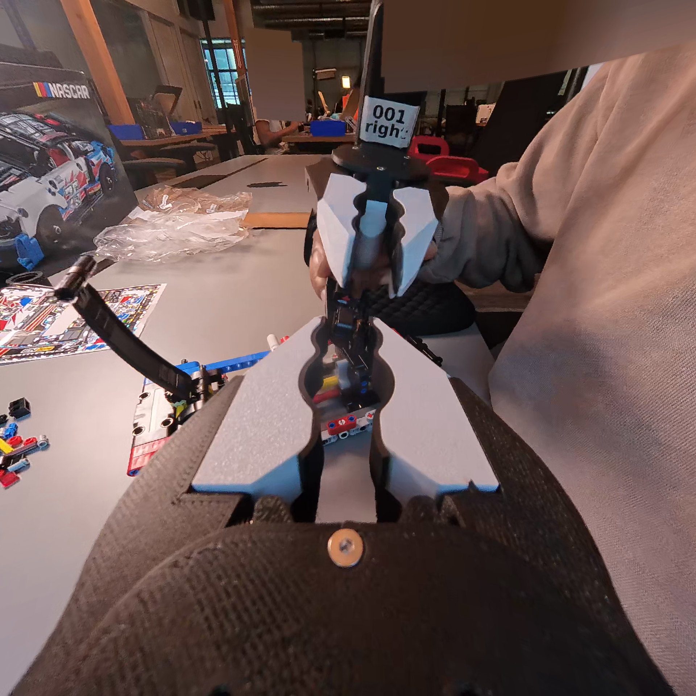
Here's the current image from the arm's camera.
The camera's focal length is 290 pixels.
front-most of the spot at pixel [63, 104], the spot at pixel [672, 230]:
The spot at pixel [672, 230].
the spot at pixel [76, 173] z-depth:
500 millimeters.
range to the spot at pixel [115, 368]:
303 millimeters.
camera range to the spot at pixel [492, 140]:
1112 millimeters.
